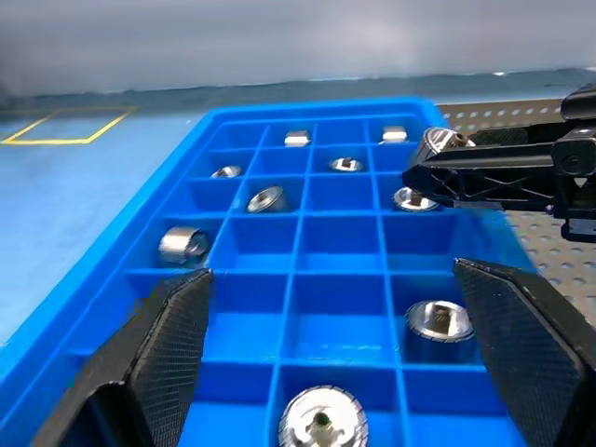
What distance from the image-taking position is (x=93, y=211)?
13.81 inches

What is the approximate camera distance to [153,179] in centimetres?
26.1

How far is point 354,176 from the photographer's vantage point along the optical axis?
0.927ft

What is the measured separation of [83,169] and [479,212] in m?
0.43

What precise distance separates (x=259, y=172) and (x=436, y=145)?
16.3cm

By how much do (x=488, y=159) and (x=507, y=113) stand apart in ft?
0.97

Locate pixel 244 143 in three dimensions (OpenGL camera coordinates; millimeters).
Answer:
(-56, 85, -381)

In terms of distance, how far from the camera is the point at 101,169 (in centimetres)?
42.8

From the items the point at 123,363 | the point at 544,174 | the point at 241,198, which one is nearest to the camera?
the point at 123,363

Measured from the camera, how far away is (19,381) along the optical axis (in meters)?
0.14

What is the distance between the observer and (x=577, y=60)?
53.4cm

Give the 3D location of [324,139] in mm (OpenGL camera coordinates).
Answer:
(26, 85, -363)

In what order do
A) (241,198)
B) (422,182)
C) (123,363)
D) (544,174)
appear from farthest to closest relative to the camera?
(241,198), (422,182), (544,174), (123,363)

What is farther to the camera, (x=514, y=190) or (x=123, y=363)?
(x=514, y=190)

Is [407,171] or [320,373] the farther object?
[407,171]

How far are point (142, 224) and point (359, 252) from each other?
144mm

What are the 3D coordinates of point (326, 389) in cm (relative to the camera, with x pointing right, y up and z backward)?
(1.2, -6.9, -15.4)

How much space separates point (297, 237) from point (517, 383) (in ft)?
0.54

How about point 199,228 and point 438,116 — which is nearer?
point 199,228

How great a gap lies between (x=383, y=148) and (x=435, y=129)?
103mm

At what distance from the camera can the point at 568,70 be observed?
1.808 ft

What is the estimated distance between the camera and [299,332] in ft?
0.68

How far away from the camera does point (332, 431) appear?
0.14 m
